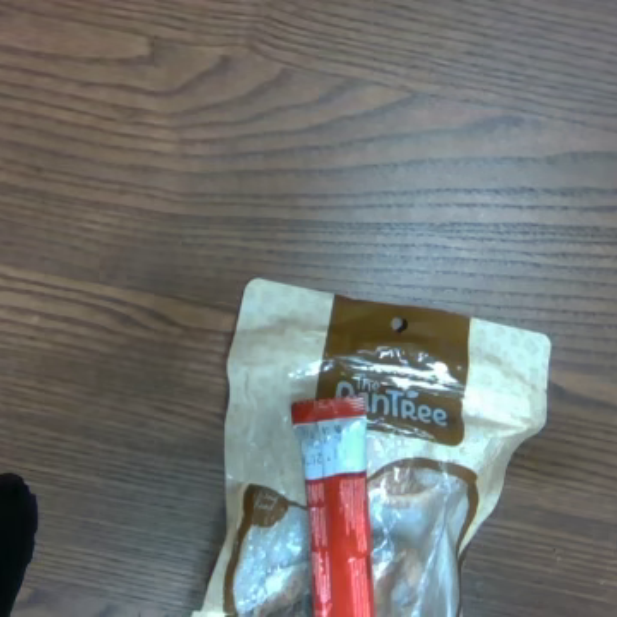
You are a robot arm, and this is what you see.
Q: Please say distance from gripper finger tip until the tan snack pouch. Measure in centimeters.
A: 18.2 cm
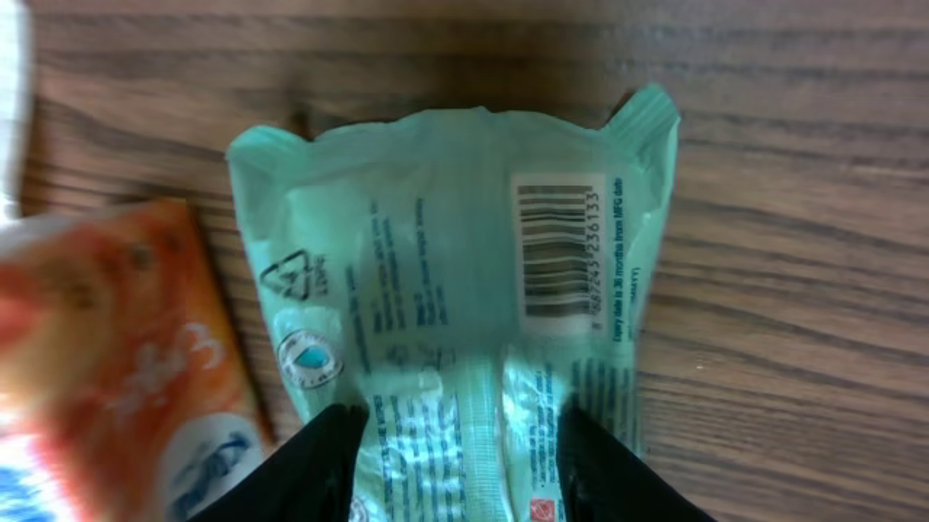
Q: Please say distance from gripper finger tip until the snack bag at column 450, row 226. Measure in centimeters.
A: 4.3 cm
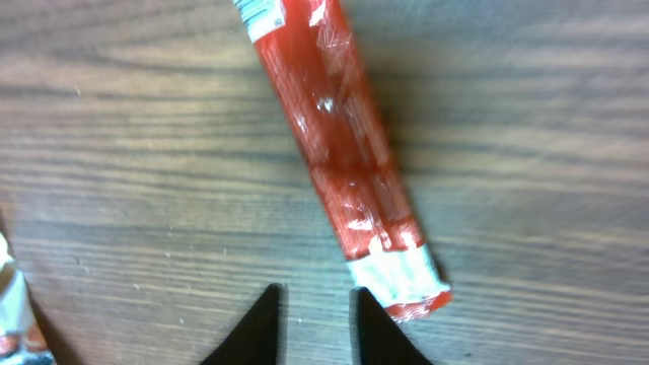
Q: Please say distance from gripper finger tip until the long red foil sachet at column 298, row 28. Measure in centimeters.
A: 8.2 cm
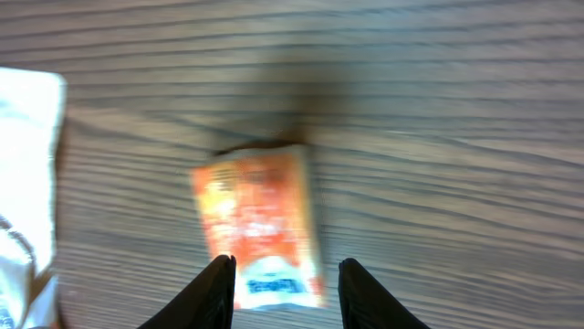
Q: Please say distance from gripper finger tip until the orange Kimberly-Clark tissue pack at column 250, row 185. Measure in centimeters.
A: 4.3 cm
